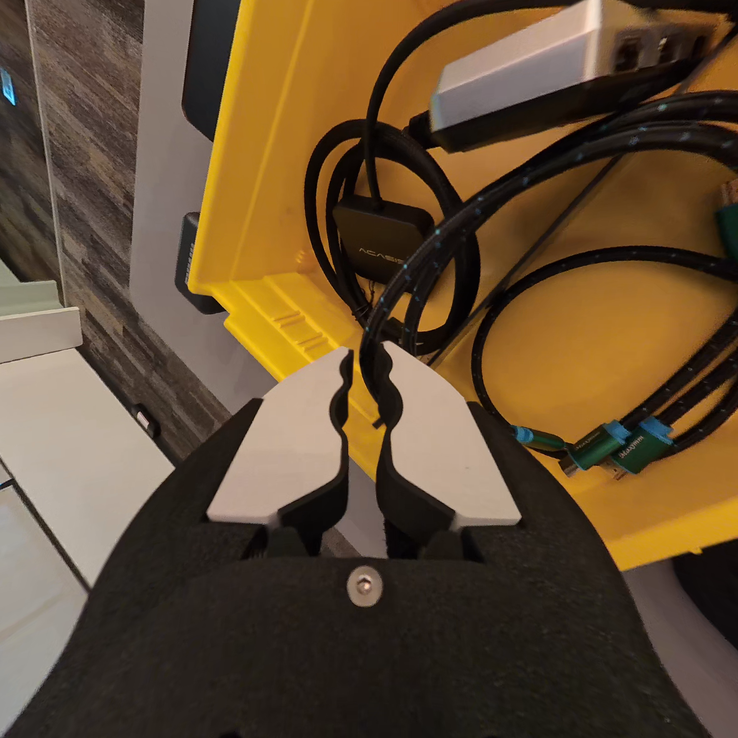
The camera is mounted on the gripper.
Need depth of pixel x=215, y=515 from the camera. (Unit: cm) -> around 6.3 cm
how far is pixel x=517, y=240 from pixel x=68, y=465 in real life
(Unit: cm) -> around 292.8 cm
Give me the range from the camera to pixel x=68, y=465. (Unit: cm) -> around 208.1 cm
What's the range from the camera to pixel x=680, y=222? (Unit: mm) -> around 146 mm
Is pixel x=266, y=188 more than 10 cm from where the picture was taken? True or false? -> true
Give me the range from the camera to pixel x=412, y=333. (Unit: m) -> around 0.132 m
